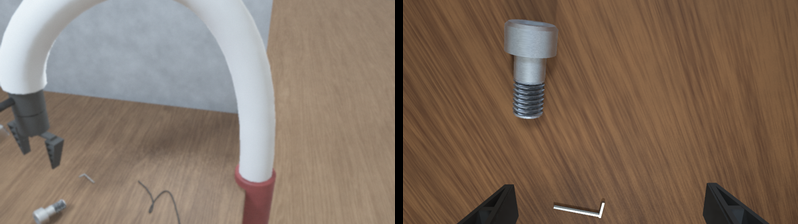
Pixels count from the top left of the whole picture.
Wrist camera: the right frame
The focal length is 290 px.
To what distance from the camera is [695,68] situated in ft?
0.634

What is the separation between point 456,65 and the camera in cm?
19.8

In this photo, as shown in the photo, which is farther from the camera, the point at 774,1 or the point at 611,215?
the point at 611,215

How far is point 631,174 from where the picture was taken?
226 millimetres

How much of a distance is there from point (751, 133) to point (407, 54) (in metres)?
0.247

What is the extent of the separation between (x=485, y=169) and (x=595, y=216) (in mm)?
96

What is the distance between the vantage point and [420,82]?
0.203m

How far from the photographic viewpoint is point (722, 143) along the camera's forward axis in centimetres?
21.3

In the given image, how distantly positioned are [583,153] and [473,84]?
0.304ft

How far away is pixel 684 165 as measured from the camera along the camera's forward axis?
221 mm

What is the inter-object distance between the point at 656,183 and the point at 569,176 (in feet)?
0.226

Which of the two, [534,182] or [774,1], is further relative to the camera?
[534,182]

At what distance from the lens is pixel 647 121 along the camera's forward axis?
0.208 m

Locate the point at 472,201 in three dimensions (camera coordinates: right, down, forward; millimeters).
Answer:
(-106, 74, 240)

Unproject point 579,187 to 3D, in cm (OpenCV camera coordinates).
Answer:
(-1.7, 6.0, 23.2)

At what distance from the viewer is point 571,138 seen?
0.216 meters

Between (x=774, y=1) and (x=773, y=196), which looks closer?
(x=774, y=1)
